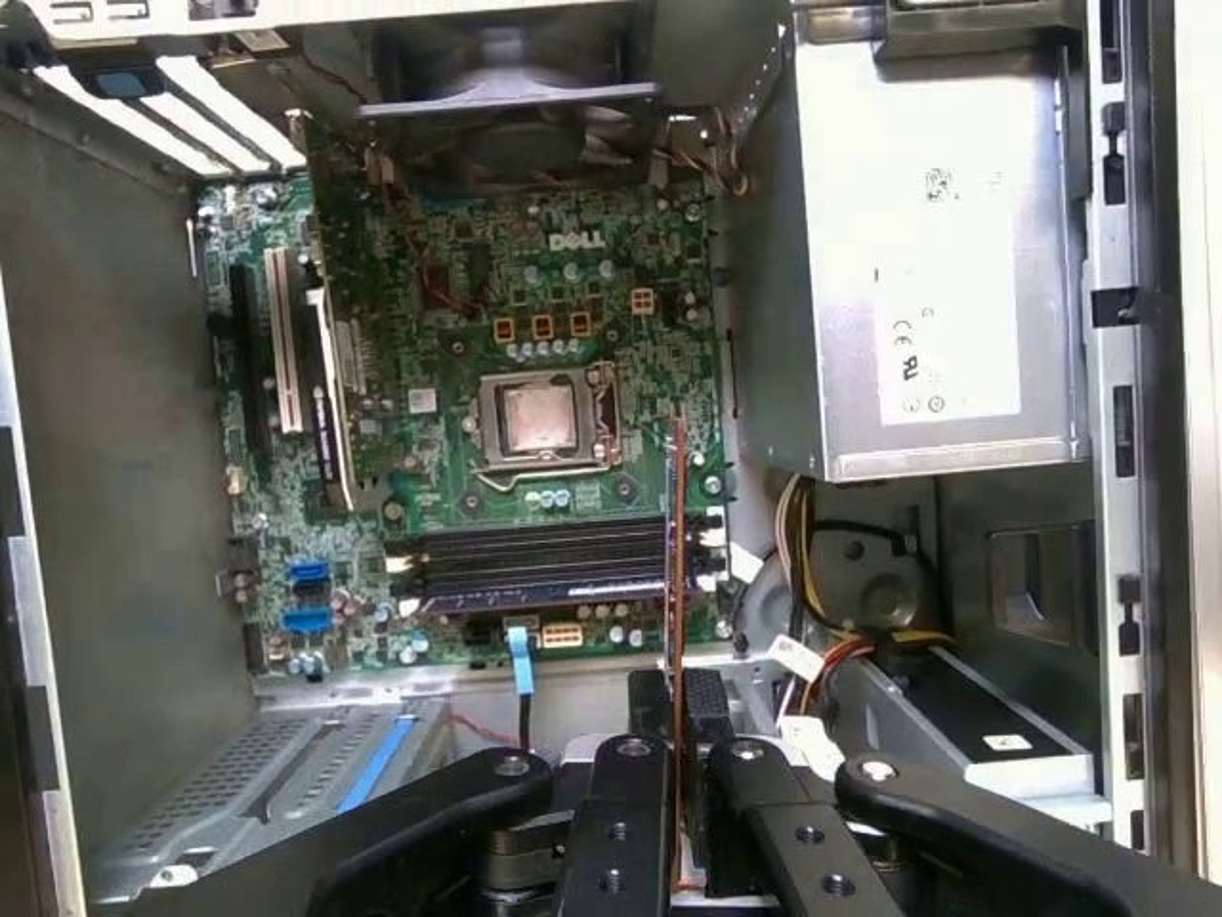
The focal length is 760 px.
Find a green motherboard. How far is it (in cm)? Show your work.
Pixel: (545, 316)
Opposite edges: (220, 410), (718, 370)
Span in pixels = sqrt((718 - 220)**2 + (410 - 370)**2) = 500 px
Actual span ~ 24.5 cm
Depth = focal length * actual span / span in pixels = 760 * 24.5 / 500 = 37.2 cm
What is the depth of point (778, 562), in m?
0.384
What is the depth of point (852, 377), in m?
0.226
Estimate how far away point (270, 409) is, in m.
0.362
